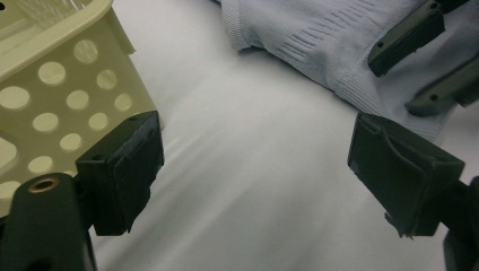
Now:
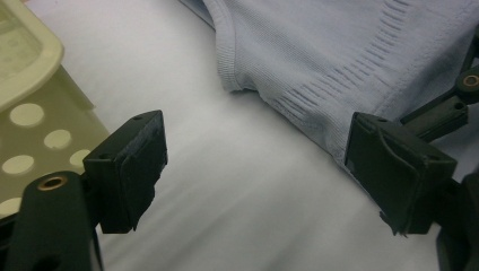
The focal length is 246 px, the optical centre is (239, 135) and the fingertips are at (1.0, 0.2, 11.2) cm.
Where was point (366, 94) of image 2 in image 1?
[359, 33]
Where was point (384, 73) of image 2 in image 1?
[375, 16]
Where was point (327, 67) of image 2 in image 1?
[323, 11]
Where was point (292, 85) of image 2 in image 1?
[292, 32]
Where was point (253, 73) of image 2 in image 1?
[257, 25]
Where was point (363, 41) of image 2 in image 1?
out of view
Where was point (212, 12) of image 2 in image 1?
out of view
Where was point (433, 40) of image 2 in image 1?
out of view
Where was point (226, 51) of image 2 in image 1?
[232, 10]
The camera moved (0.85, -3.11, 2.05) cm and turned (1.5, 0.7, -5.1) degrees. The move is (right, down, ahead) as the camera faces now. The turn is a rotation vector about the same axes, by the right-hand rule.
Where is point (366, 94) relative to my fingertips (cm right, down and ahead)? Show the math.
In image 1: (359, 33)
Lens distortion: small
With the camera's turn undone = (359, 33) rotated by (-1.5, -0.7, 5.1) degrees = (362, 52)
Parallax in y = 52 - 94 = -42 px
Pixels from centre = 52 - 135 = -83 px
Depth = (focal length · move down - pixels from centre · move ahead) / parallax = (246 · (-3.11) - (-83) · 2.05) / (-42) = (-765.06 - (-170.15)) / (-42) = -594.91 / (-42) = 14.2 cm
Right of the camera = (x - centre x) · depth / focal length = (366 - 239) · 14.2 / 246 = 7.3 cm
Down from the camera = (y - centre y) · depth / focal length = (94 - 135) · 14.2 / 246 = -2.4 cm
From the fingertips = (right, down, depth) - fingertips = (7.3, -2.4, 14.2) - (1.0, 0.2, 11.2) = (6.3, -2.6, 3.0) cm
Would the fingertips close on that exact spot? no
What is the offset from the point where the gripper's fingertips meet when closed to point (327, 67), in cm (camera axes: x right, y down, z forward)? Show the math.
In image 1: (323, 11)
Lens distortion: small
With the camera's turn undone = (323, 11) rotated by (-1.5, -0.7, 5.1) degrees = (329, 27)
Parallax in y = 27 - 67 = -40 px
Pixels from centre = 27 - 135 = -108 px
Depth = (focal length · move down - pixels from centre · move ahead) / parallax = (246 · (-3.11) - (-108) · 2.05) / (-40) = (-765.06 - (-221.4)) / (-40) = -543.66 / (-40) = 13.6 cm
Right of the camera = (x - centre x) · depth / focal length = (327 - 239) · 13.6 / 246 = 4.9 cm
Down from the camera = (y - centre y) · depth / focal length = (67 - 135) · 13.6 / 246 = -3.8 cm
From the fingertips = (right, down, depth) - fingertips = (4.9, -3.8, 13.6) - (1.0, 0.2, 11.2) = (3.9, -4.0, 2.4) cm
Would the fingertips close on that exact spot? no
